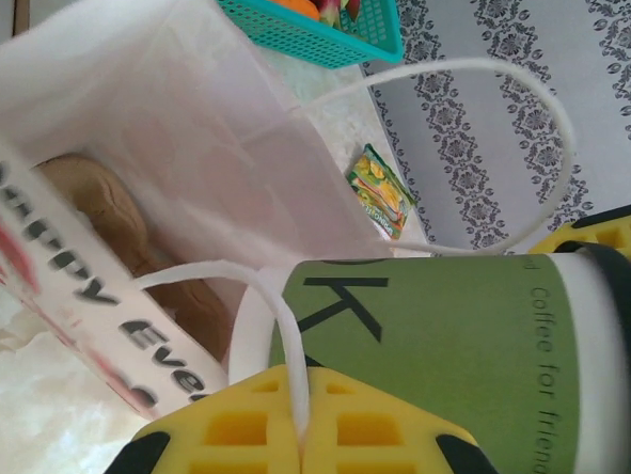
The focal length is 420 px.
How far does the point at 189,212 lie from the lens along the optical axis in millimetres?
321

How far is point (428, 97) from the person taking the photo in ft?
2.43

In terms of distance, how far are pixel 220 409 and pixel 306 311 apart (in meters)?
0.06

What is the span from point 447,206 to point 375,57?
333mm

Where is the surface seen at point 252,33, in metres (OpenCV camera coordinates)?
(-0.077, -0.250, 0.510)

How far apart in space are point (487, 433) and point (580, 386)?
0.02 meters

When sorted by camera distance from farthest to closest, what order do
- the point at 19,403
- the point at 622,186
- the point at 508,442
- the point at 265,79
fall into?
the point at 622,186 > the point at 19,403 > the point at 265,79 > the point at 508,442

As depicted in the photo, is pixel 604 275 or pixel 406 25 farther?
pixel 406 25

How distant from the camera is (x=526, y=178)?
68.6 cm

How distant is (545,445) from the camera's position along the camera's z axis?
0.332 feet

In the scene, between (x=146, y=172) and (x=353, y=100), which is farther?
(x=353, y=100)

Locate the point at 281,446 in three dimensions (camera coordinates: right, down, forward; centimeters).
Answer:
(-0.5, 3.1, 6.1)

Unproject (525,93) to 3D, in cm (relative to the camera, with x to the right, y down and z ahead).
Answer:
(32.0, -21.9, 64.6)

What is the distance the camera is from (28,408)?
313mm

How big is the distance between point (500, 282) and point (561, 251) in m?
0.05

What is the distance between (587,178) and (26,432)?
743mm

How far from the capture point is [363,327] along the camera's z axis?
0.12 metres

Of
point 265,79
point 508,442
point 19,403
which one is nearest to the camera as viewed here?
point 508,442

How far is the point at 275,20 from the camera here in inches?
18.55

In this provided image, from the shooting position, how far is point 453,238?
0.80m

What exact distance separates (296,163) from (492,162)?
1.892 feet

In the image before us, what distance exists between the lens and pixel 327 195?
0.23m

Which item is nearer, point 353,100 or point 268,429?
point 268,429
